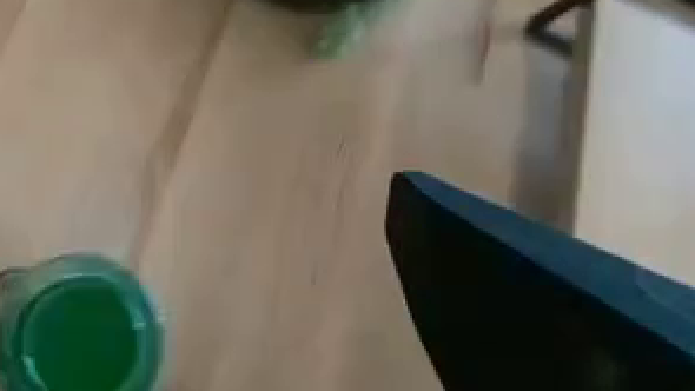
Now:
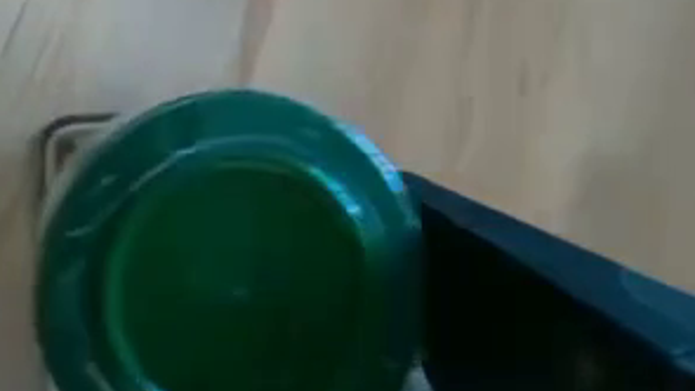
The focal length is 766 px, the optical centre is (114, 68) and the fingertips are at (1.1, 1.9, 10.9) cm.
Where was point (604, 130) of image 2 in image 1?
[363, 315]
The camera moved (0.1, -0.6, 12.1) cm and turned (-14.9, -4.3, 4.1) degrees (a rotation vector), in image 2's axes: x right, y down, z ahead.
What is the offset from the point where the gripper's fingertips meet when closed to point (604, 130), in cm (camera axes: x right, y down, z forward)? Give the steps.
Same point in image 1: (363, 315)
Lens distortion: small
Corrected for the turn = (363, 315) rotated by (14.9, 4.3, -4.1) degrees = (425, 92)
Shift in x = 425 - 604 = -179 px
Pixels from centre = 425 - 114 = 311 px
Depth = (focal length * move right - pixels from centre * move ahead) / shift = (766 * 0.1 - 311 * 12.1) / (-179) = (76.6 - 3763.1) / (-179) = -3686.5 / (-179) = 20.6 cm
Right of the camera = (x - centre x) * depth / focal length = (604 - 114) * 20.6 / 766 = 13.2 cm
Down from the camera = (y - centre y) * depth / focal length = (130 - 68) * 20.6 / 766 = 1.7 cm
From the fingertips = (right, down, depth) - fingertips = (13.2, 1.7, 20.6) - (1.1, 1.9, 10.9) = (12.1, -0.2, 9.7) cm
Is that point where the fingertips would close? no
